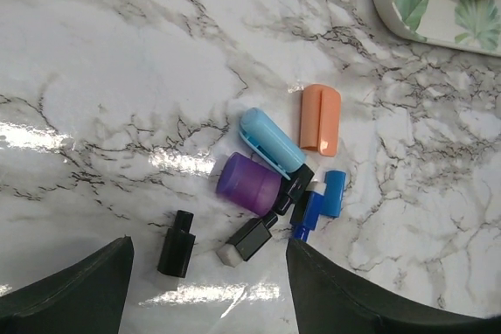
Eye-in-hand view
Can I get the width of the orange cap? Don't use digits. One inch
If I'm looking through this camera, how far away is the leaf-print tray? Don't use digits. Eleven inches
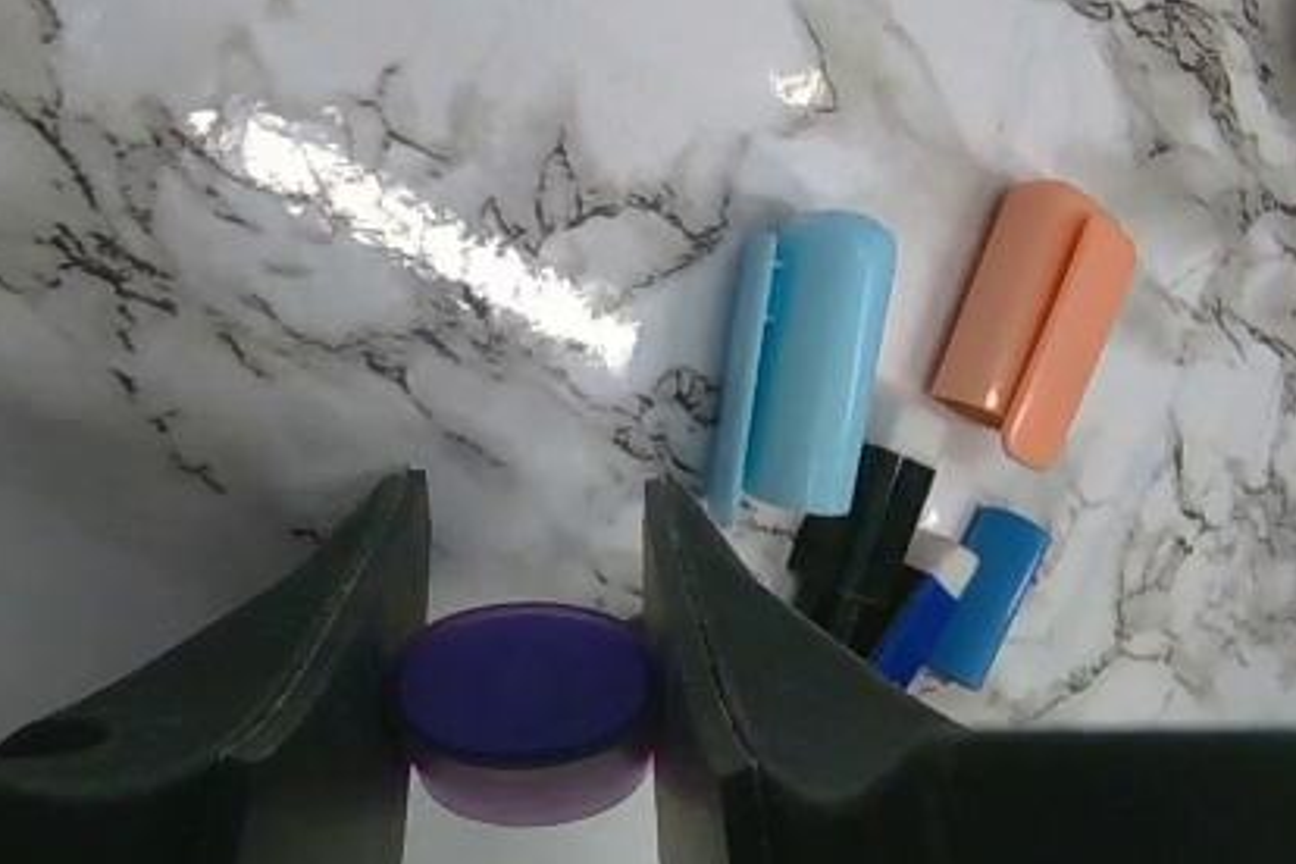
If I'm looking through this camera, how far away is the orange cap at <1059, 264>? Don't use digits. Eight inches
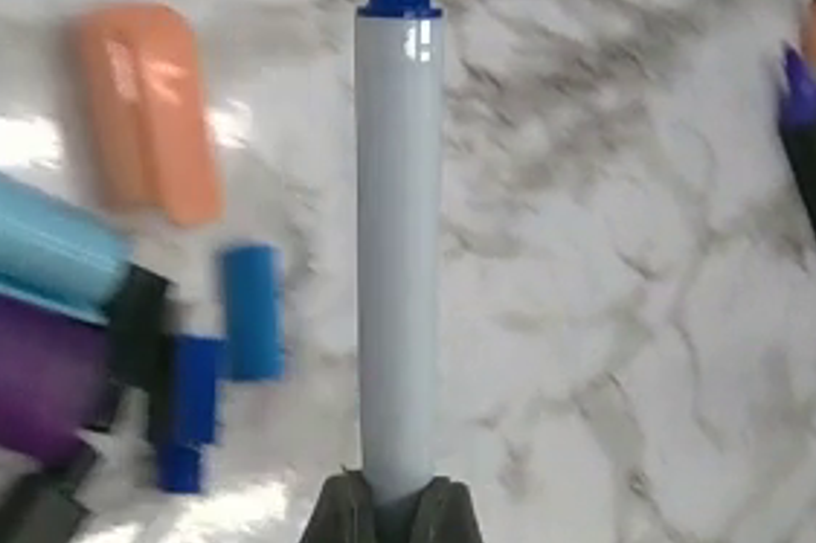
If I'm looking through this camera, how far away is the orange cap at <140, 62>? Don't use digits. Nine inches
